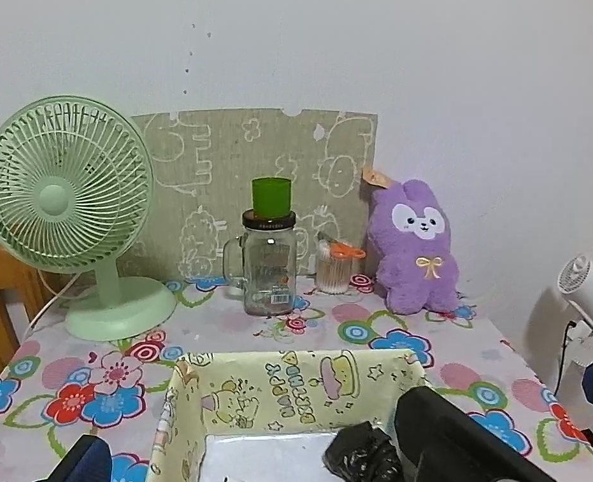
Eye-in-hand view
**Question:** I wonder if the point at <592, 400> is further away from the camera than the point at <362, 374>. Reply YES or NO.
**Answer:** NO

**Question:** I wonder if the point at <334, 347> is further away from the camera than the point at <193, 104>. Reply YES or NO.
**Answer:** NO

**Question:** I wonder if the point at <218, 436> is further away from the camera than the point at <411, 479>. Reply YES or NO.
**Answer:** YES

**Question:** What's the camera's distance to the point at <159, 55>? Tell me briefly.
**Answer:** Depth: 21.3 inches.

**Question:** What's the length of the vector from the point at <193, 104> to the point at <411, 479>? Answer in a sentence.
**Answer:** It comes to 22.4 inches.

